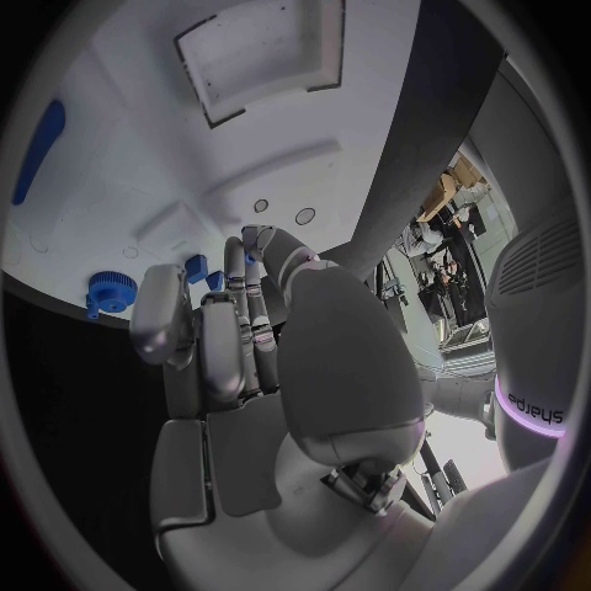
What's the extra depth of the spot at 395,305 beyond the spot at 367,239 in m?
1.15 meters.
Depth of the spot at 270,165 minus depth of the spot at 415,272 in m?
-2.41 meters.
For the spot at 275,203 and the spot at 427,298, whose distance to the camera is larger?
The spot at 427,298.
